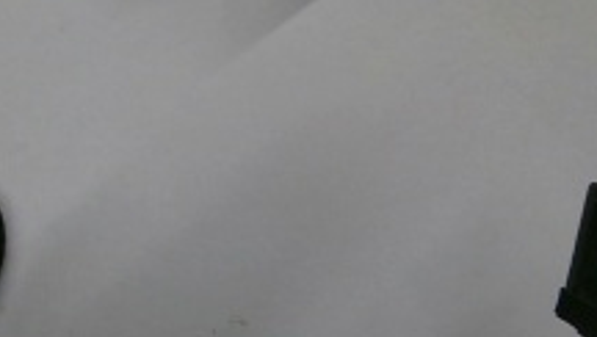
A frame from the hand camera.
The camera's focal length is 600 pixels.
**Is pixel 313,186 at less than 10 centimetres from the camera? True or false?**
false

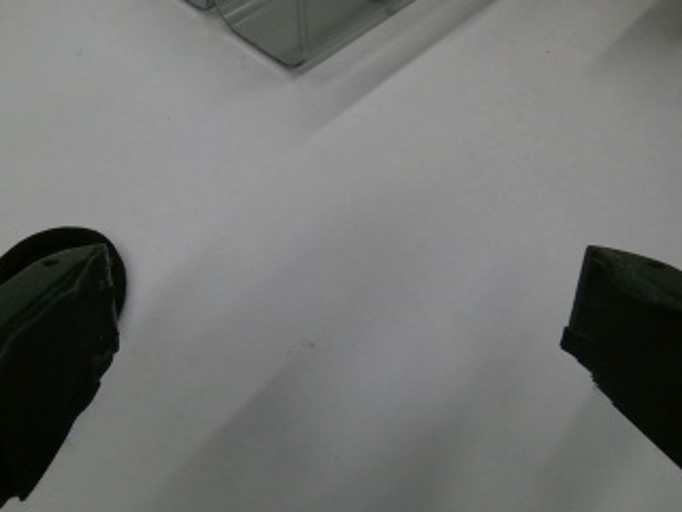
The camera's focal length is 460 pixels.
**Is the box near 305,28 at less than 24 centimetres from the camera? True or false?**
true

